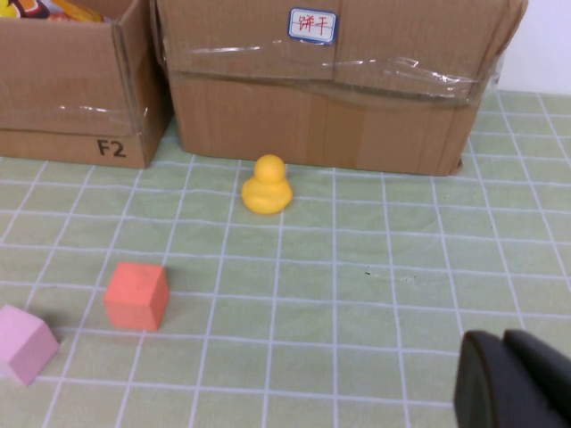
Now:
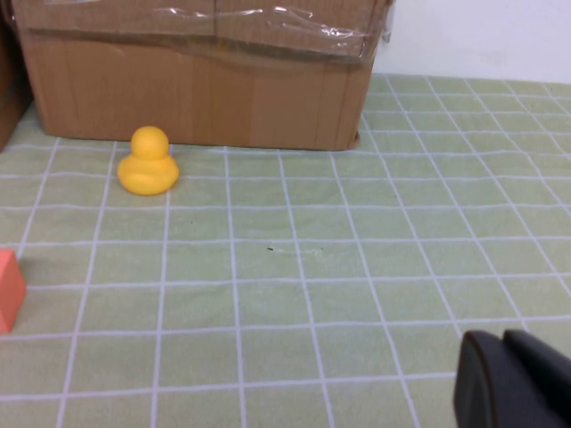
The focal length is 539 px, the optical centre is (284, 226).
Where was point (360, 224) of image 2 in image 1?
[454, 254]
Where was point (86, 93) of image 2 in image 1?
[220, 121]
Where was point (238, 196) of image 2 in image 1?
[343, 219]
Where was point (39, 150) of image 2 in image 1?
[179, 166]
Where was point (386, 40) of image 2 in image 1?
[495, 81]
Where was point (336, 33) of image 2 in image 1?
[446, 79]
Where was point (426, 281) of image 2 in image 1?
[510, 317]
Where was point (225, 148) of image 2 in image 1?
[334, 169]
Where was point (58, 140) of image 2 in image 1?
[193, 157]
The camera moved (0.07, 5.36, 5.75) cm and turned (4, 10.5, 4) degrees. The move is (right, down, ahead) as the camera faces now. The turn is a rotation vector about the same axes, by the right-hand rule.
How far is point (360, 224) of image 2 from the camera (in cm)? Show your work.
Same point in image 1: (454, 254)
Lens distortion: small
With the camera's turn undone = (454, 254) rotated by (-4, -10.5, -4) degrees = (354, 282)
Shift in y = 282 - 224 = 58 px
Pixels from centre = 282 - 226 = 56 px
Depth = (focal length × move down - pixels from centre × move ahead) / shift = (539 × 5.36 - 56 × 5.75) / 58 = (2889.04 - 322) / 58 = 2567.04 / 58 = 44.3 cm
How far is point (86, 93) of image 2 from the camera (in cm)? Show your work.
Same point in image 1: (220, 121)
Lens distortion: small
With the camera's turn undone = (220, 121) rotated by (-4, -10.5, -4) degrees = (112, 165)
Shift in y = 165 - 93 = 72 px
Pixels from centre = 165 - 226 = -61 px
Depth = (focal length × move down - pixels from centre × move ahead) / shift = (539 × 5.36 - (-61) × 5.75) / 72 = (2889.04 - (-350.75)) / 72 = 3239.79 / 72 = 45.0 cm
